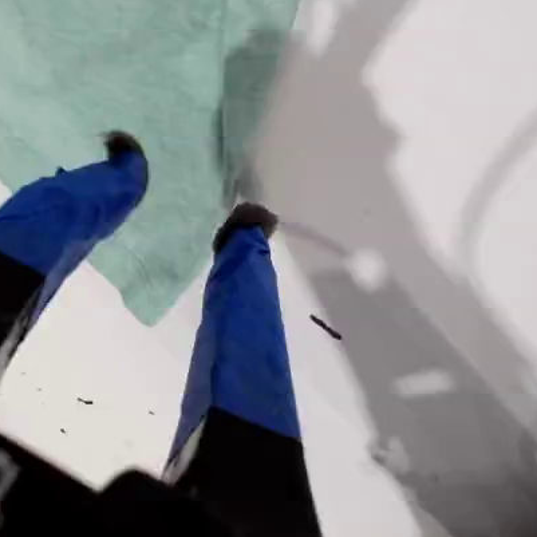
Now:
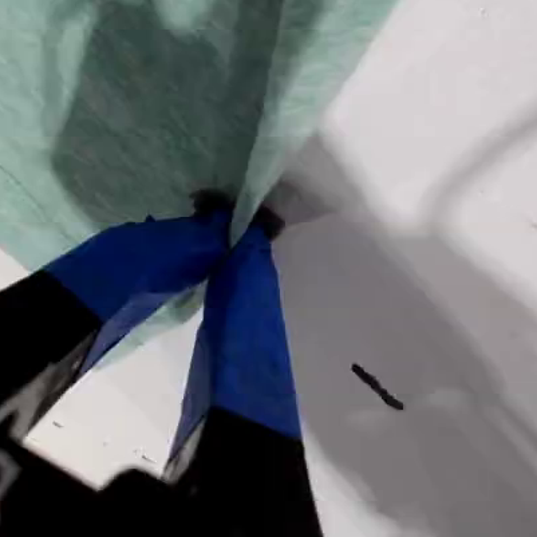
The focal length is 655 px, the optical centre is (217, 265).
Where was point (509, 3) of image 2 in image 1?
[380, 98]
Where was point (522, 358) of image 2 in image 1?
[430, 285]
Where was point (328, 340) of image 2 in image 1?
[328, 297]
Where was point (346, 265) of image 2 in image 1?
[331, 245]
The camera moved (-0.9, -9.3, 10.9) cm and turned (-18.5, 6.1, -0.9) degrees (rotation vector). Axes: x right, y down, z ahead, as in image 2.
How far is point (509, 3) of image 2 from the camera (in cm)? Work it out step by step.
In image 1: (380, 98)
Lens distortion: small
Corrected for the turn = (380, 98) rotated by (18.5, -6.1, 0.9) degrees = (330, -147)
Shift in x = 330 - 509 = -179 px
Pixels from centre = 330 - 217 = 113 px
Depth = (focal length * move right - pixels from centre * move ahead) / shift = (655 * (-0.9) - 113 * 10.9) / (-179) = (-589.5 - 1231.7) / (-179) = -1821.2 / (-179) = 10.2 cm
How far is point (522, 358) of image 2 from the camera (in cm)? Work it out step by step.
In image 1: (430, 285)
Lens distortion: small
Corrected for the turn = (430, 285) rotated by (18.5, -6.1, 0.9) degrees = (363, 73)
Shift in y = 73 - 358 = -285 px
Pixels from centre = 73 - 265 = -192 px
Depth = (focal length * move down - pixels from centre * move ahead) / shift = (655 * (-9.3) - (-192) * 10.9) / (-285) = (-6091.5 - (-2092.8)) / (-285) = -3998.7 / (-285) = 14.0 cm
